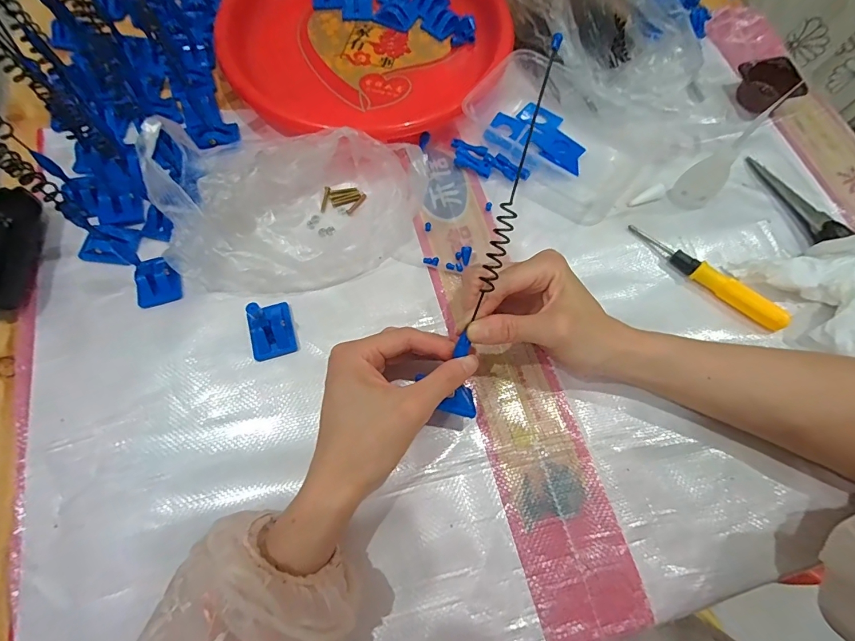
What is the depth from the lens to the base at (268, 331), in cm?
33.3
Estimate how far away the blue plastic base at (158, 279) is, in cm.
34.5
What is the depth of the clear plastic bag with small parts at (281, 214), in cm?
34.5
